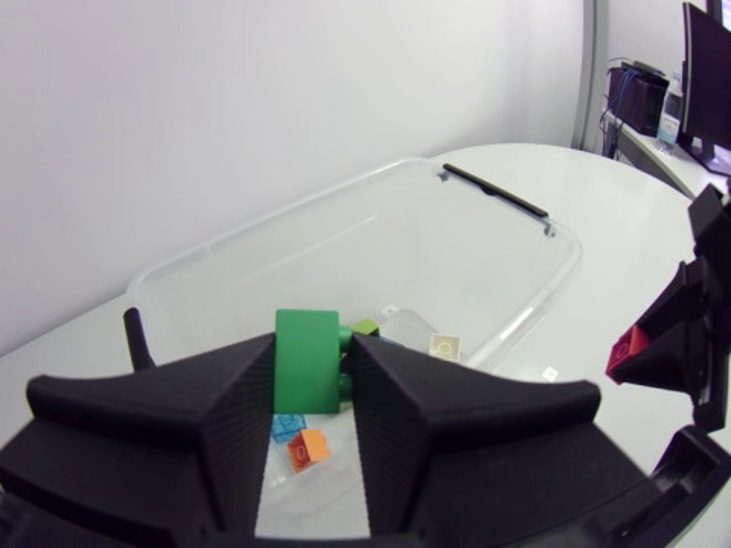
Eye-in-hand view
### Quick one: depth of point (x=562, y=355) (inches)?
13.6 in

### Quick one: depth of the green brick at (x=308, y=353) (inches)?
3.8 in

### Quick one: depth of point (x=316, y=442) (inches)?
10.4 in

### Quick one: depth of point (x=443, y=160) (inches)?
27.9 in

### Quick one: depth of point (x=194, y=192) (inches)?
17.9 in

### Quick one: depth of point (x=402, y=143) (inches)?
26.3 in

